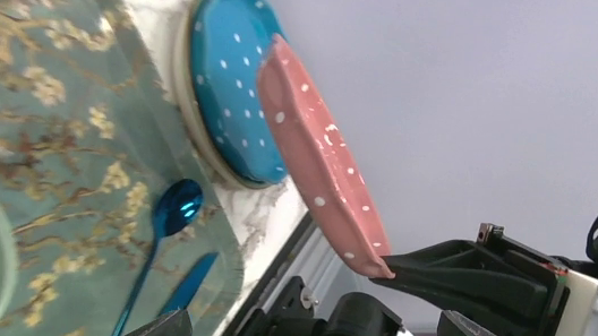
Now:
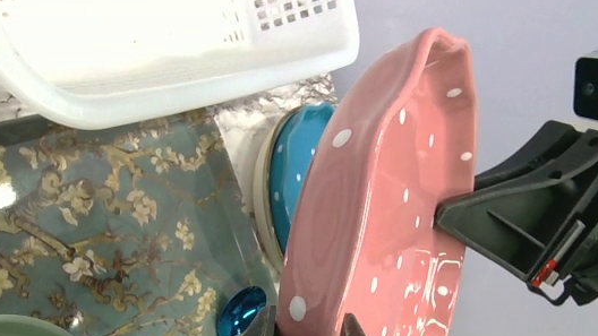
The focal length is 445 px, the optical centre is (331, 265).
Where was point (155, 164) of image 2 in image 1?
[53, 38]
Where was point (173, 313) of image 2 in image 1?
[100, 207]
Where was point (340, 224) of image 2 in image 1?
moved
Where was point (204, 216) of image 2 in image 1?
[122, 104]
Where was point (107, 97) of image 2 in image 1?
out of view
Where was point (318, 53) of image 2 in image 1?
out of view
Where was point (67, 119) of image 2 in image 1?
out of view
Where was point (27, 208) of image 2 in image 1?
out of view
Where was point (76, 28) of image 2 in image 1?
out of view
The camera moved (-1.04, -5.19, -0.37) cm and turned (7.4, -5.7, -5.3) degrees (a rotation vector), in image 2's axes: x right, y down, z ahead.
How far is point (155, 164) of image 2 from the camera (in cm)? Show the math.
Match in image 1: (53, 38)
Lens distortion: small
Without the rotation = (53, 38) rotated by (-7.4, 5.7, 5.3) degrees = (141, 96)
Shift in y = 96 - 164 = -68 px
Pixels from centre = 96 - 265 = -169 px
Depth = (focal length * move down - pixels from centre * move ahead) / shift = (445 * (-5.19) - (-169) * (-0.37)) / (-68) = (-2309.55 - 62.53) / (-68) = -2372.08 / (-68) = 34.9 cm
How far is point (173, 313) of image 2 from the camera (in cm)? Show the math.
Match in image 1: (100, 207)
Lens distortion: small
Without the rotation = (100, 207) rotated by (-7.4, 5.7, 5.3) degrees = (159, 248)
Shift in y = 248 - 313 = -65 px
Pixels from centre = 248 - 265 = -17 px
Depth = (focal length * move down - pixels from centre * move ahead) / shift = (445 * (-5.19) - (-17) * (-0.37)) / (-65) = (-2309.55 - 6.29) / (-65) = -2315.84 / (-65) = 35.6 cm
